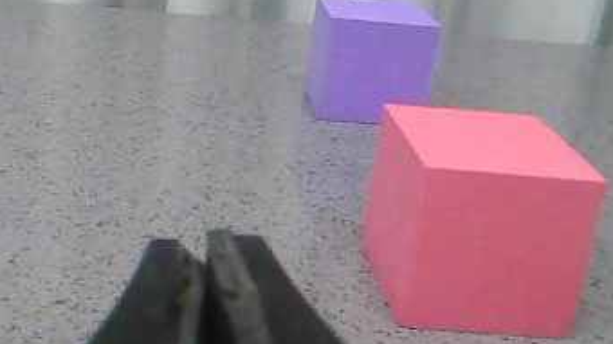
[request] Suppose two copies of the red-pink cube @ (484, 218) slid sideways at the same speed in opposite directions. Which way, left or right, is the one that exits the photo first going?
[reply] right
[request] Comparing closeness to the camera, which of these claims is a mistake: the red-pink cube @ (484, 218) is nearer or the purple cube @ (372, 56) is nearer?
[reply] the purple cube is nearer
